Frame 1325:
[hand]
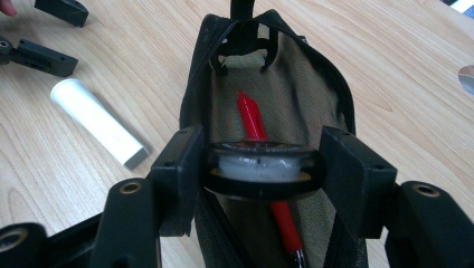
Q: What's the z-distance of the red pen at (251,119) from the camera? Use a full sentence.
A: The distance from the camera to the red pen at (251,119) comes out to 20.2cm.
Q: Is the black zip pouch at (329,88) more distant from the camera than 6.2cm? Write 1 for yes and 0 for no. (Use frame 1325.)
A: 1
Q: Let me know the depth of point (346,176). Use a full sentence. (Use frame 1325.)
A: The depth of point (346,176) is 7.8cm.
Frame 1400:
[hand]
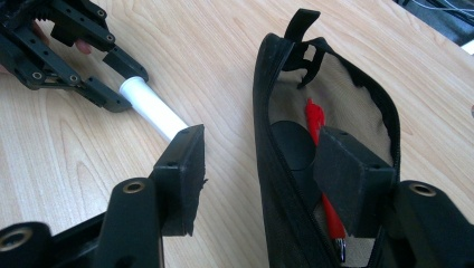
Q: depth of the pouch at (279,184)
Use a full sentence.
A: From the viewpoint of this photo, the pouch at (279,184) is 13.3cm away.
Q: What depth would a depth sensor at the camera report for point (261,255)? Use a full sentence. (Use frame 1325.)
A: The estimated depth of point (261,255) from the camera is 16.4cm.
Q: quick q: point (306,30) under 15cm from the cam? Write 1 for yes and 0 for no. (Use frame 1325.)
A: 0
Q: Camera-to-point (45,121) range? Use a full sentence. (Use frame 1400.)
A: Point (45,121) is at a depth of 21.6cm.
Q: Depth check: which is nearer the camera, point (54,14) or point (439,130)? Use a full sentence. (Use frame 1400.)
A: Point (54,14) and point (439,130) differ in depth, and the closer of them is point (54,14).
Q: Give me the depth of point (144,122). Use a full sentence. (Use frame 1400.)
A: Point (144,122) has a depth from the camera of 22.6cm.
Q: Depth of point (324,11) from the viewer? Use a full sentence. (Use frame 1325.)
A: Point (324,11) appears at a camera distance of 28.0cm.
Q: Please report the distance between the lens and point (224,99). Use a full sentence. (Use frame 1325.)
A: The distance between the lens and point (224,99) is 21.7cm.
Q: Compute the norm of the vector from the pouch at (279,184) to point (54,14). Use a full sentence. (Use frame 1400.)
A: Between the pouch at (279,184) and point (54,14), the distance is 21.7cm.
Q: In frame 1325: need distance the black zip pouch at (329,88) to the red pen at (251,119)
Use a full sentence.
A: The black zip pouch at (329,88) and the red pen at (251,119) are 7.3cm apart.
